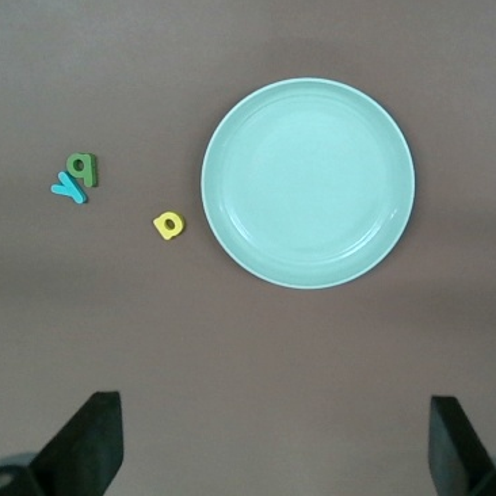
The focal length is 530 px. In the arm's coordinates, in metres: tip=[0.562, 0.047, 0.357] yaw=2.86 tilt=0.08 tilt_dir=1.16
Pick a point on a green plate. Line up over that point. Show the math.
Green plate: pixel (306, 180)
Going straight down, the gripper lands at: (304, 205)
Error right in the picture ≈ 0.003 m
Error up in the picture ≈ 0.024 m
Picture right, in the arm's axes = (cos(yaw), sin(yaw)) = (cos(2.86), sin(2.86)) = (-0.961, 0.278)
Picture up, in the arm's axes = (-sin(yaw), cos(yaw)) = (-0.278, -0.961)
Move = error right × picture right + error up × picture up = 0.003 × (-0.961, 0.278) + 0.024 × (-0.278, -0.961) = (-0.010, -0.022) m
New position = tip + move = (0.562, 0.047) + (-0.010, -0.022) = (0.552, 0.025) m
Distance to move = √((-0.010)² + (-0.022)²) = 0.024 m
Lined up before moving (within 0.02 m)? 0.024 ≥ 0.02, so no
